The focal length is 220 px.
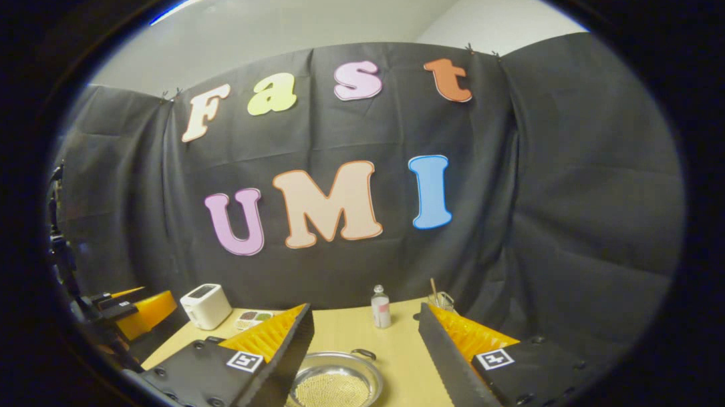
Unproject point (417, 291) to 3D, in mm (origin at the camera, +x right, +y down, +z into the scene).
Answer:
(237, 426, 824)

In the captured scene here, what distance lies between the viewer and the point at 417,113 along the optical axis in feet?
2.75

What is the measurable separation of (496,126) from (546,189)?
0.40 metres

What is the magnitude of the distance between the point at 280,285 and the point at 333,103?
0.89m

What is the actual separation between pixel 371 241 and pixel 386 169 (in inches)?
12.72

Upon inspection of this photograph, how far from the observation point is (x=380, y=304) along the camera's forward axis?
627 mm

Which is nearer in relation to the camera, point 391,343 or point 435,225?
point 391,343

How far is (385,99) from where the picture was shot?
83.6cm

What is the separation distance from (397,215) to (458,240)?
11.39 inches

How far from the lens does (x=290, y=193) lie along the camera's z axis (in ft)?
2.52

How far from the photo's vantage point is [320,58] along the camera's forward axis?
796 millimetres

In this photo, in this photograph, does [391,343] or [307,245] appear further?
[307,245]

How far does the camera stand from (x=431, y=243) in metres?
0.85

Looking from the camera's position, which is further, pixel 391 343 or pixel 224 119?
pixel 224 119

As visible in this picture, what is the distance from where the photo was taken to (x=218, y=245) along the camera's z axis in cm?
75.8

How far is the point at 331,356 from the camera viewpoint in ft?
1.42

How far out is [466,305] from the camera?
834 mm

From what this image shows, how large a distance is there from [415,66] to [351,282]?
118.7 centimetres

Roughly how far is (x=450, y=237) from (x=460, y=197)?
19.5 centimetres

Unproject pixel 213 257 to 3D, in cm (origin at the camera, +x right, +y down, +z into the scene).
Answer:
(-66.2, 25.6, 75.5)

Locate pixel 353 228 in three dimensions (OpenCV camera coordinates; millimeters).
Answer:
(-36, 109, 818)
